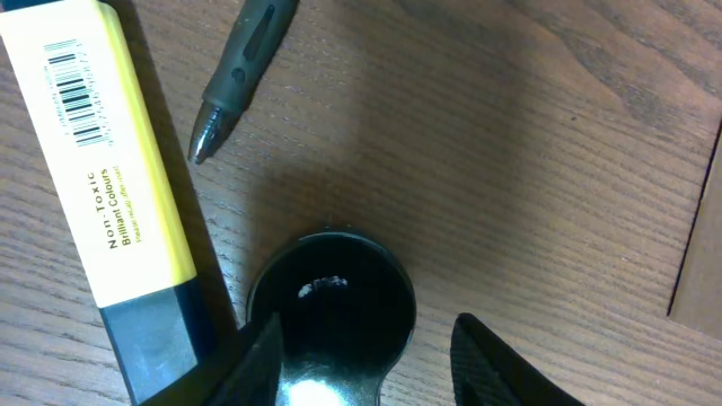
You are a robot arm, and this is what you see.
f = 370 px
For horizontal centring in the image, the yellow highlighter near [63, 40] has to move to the right.
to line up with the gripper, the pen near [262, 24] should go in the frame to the right.
